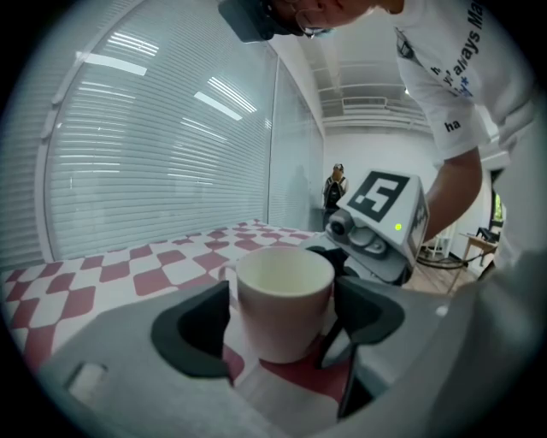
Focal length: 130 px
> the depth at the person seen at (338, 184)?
Approx. 254.5 cm
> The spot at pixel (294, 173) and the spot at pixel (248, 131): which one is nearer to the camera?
The spot at pixel (248, 131)
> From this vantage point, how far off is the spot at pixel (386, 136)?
Approx. 260.9 cm
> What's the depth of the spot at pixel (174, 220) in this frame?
Approx. 46.1 cm
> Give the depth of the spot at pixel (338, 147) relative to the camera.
Approx. 321.3 cm
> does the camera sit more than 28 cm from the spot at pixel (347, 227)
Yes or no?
No
